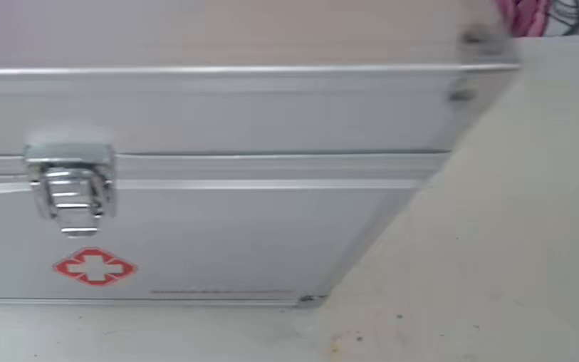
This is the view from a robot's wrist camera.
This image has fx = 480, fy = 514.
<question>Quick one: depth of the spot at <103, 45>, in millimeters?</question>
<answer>around 134 millimeters</answer>
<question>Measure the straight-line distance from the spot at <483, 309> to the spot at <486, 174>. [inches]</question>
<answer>around 4 inches</answer>
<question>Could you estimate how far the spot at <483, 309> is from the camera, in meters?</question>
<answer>around 0.31 meters</answer>
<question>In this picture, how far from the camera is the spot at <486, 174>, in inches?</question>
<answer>around 14 inches</answer>
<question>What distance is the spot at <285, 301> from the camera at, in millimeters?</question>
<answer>around 273 millimeters</answer>
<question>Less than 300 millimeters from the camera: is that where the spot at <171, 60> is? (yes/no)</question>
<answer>yes</answer>
